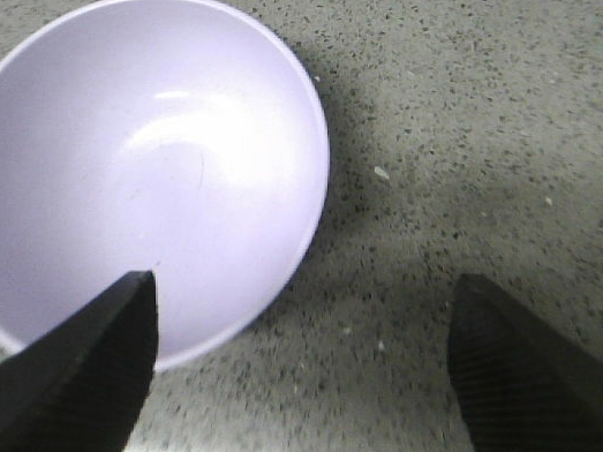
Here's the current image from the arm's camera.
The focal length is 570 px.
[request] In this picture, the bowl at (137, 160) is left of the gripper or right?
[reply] Left.
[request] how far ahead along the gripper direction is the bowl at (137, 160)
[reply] 13.0 centimeters.
